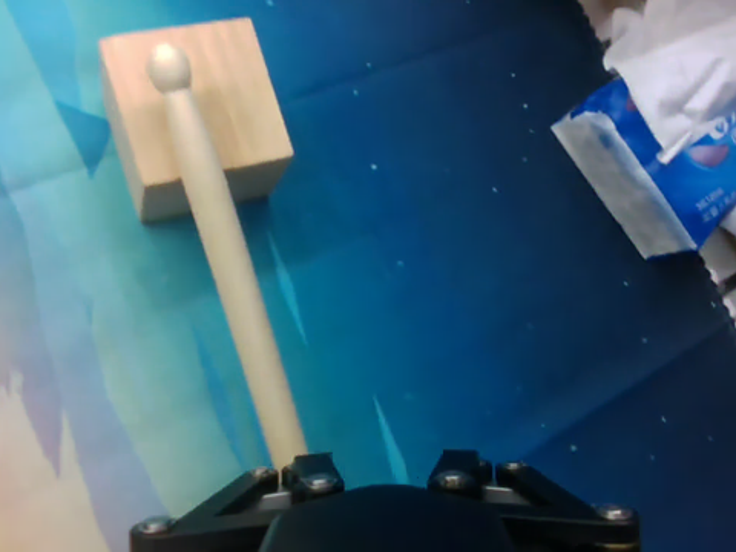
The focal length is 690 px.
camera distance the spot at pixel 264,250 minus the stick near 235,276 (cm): 10.9
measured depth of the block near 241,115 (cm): 26.6
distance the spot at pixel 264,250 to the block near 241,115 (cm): 7.7
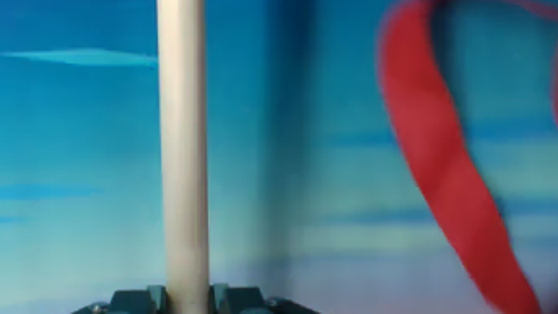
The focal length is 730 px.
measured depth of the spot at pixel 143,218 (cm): 29.7
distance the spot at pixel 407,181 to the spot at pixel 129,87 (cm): 12.2
